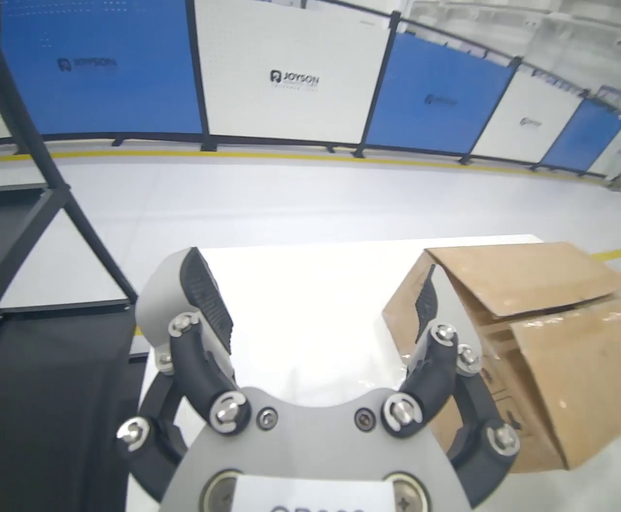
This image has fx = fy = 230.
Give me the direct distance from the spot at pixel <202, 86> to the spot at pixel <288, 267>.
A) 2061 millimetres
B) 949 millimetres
A) 2061 millimetres
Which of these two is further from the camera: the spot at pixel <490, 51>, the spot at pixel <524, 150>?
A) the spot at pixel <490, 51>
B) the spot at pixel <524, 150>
B) the spot at pixel <524, 150>
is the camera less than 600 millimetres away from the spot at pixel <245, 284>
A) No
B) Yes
B) Yes
